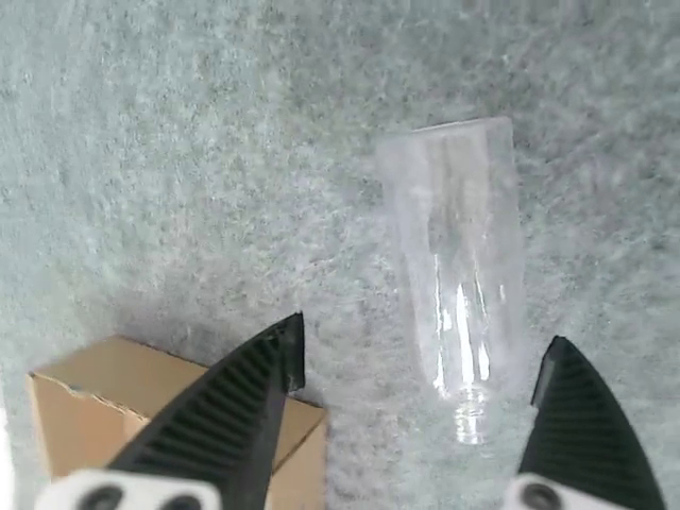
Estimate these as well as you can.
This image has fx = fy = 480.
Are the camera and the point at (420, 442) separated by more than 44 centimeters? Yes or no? no
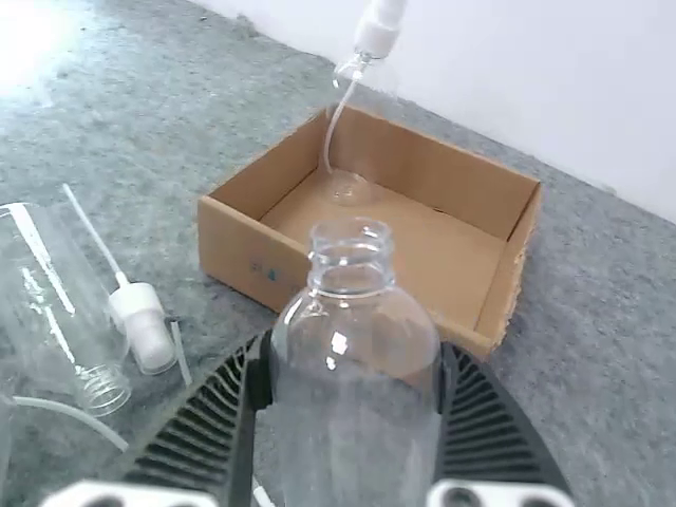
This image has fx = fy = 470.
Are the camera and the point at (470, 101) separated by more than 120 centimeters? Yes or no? no
